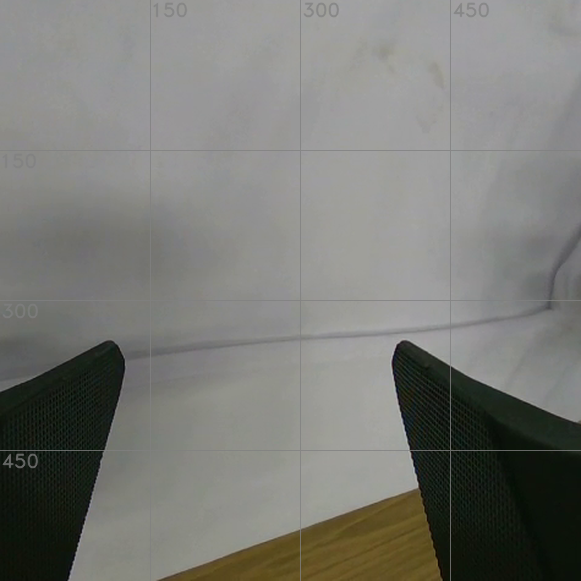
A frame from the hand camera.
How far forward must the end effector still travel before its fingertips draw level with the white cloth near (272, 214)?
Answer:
3.2 inches
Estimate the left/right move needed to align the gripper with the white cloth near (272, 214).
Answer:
0.2 inches to the right
